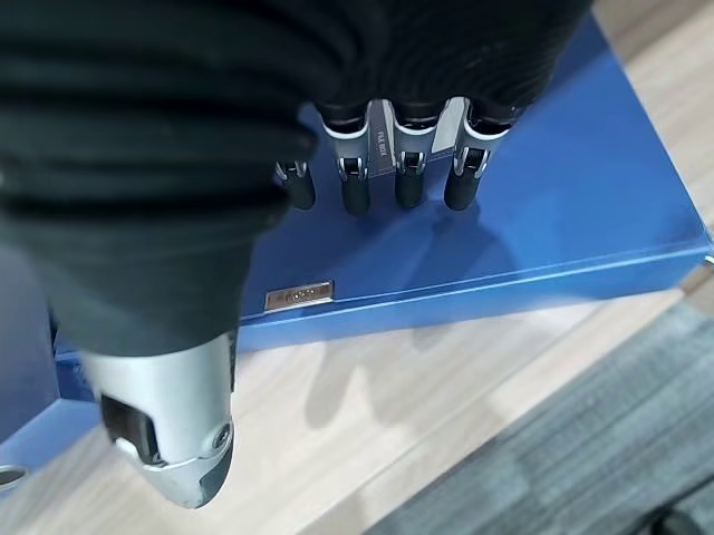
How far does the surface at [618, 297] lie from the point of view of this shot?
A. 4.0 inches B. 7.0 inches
B. 7.0 inches

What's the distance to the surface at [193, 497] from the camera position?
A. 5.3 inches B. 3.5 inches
B. 3.5 inches

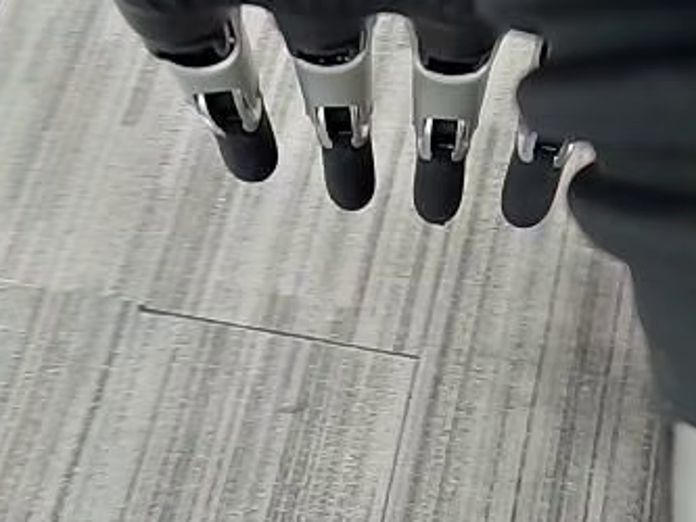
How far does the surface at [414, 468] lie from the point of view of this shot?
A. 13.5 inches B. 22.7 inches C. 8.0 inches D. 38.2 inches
B. 22.7 inches

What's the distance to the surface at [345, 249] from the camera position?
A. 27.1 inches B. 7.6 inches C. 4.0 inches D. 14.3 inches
A. 27.1 inches

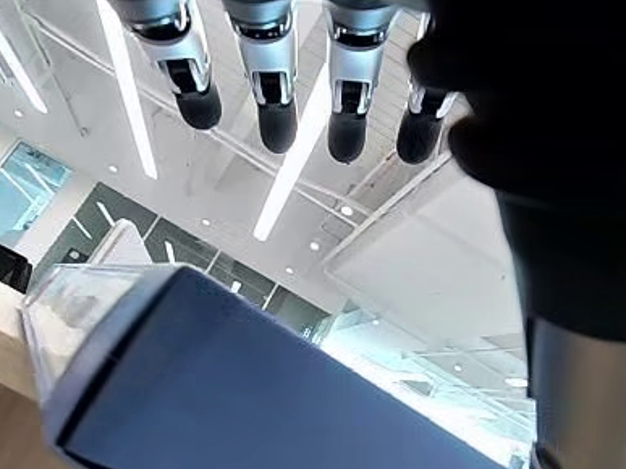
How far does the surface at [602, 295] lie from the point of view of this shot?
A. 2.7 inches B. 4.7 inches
A. 2.7 inches

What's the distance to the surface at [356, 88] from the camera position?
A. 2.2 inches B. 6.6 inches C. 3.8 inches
B. 6.6 inches

